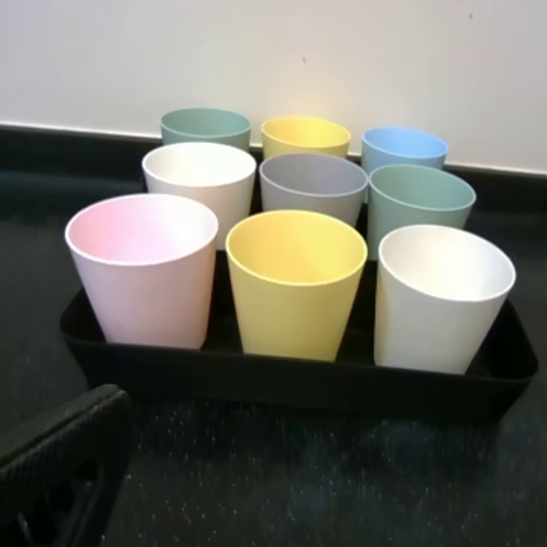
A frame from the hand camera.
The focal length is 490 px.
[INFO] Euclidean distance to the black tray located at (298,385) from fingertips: 16.9 cm
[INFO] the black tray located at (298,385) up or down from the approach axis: down
